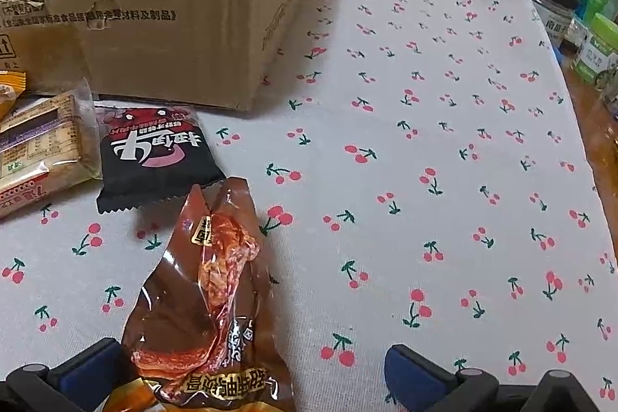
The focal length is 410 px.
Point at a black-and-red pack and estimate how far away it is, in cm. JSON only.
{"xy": [155, 153], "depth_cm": 17.0}
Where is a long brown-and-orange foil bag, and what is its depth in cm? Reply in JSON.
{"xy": [213, 388], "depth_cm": 12.4}
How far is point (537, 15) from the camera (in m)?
0.256
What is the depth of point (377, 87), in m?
0.242
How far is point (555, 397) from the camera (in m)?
0.069
